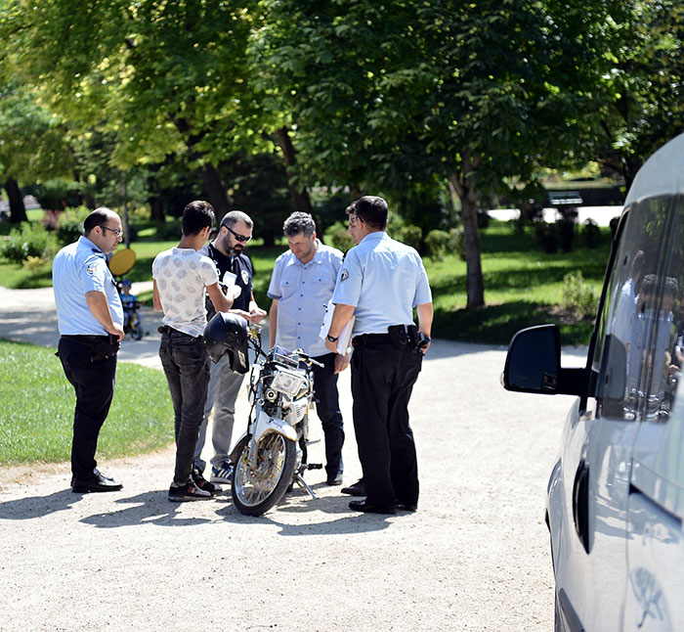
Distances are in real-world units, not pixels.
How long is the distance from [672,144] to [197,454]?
5.79 metres

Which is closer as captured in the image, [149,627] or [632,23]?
[149,627]

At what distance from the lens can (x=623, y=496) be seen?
7.68 feet

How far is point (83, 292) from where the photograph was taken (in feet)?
24.1

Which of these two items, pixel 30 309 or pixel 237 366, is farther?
pixel 30 309

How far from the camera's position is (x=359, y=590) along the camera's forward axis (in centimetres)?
516

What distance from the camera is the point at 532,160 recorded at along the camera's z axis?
1905 cm

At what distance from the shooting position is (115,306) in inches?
293

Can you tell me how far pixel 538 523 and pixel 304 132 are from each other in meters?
13.1

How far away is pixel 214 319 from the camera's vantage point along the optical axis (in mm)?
6797

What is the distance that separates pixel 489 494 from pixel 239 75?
15450mm

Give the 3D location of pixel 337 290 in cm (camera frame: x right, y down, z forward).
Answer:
(-3, -16, 680)

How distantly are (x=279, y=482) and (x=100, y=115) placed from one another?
59.7ft

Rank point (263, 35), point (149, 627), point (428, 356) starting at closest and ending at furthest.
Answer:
1. point (149, 627)
2. point (428, 356)
3. point (263, 35)

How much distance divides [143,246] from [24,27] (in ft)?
81.7

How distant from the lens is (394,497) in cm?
694

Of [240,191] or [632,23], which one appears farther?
[240,191]

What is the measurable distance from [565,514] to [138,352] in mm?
13659

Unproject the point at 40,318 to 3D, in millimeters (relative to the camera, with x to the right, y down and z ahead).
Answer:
(-6262, 51, 22422)

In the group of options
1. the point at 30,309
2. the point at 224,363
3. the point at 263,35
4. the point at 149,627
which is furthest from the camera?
the point at 30,309

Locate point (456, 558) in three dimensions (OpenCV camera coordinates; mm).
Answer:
(613, 1292, 5766)

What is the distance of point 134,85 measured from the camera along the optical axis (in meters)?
21.2

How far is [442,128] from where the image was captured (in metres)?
17.9
